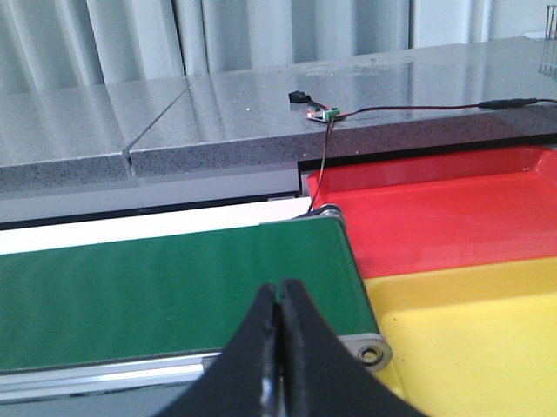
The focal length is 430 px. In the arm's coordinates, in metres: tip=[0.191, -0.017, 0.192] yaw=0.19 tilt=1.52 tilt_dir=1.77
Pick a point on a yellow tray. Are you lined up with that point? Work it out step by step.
Yellow tray: at (471, 332)
Where the gripper would land if lowered vertically: below the image
Offset right in the image ~ 0.132 m
Offset up in the image ~ 0.178 m
Image right, in the arm's axes = (cos(yaw), sin(yaw)) = (cos(0.19), sin(0.19)) = (0.982, 0.189)
Image up, in the arm's axes = (-sin(yaw), cos(yaw)) = (-0.189, 0.982)
Move = offset right * image right + offset up * image up = 0.132 * (0.982, 0.189) + 0.178 * (-0.189, 0.982) = (0.096, 0.200) m
New position = tip + move = (0.191, -0.017) + (0.096, 0.200) = (0.287, 0.183) m
Length of the move = sqrt(0.096**2 + 0.200**2) = 0.222 m
Lined up (within 0.02 m)? 0.222 >= 0.02, so no
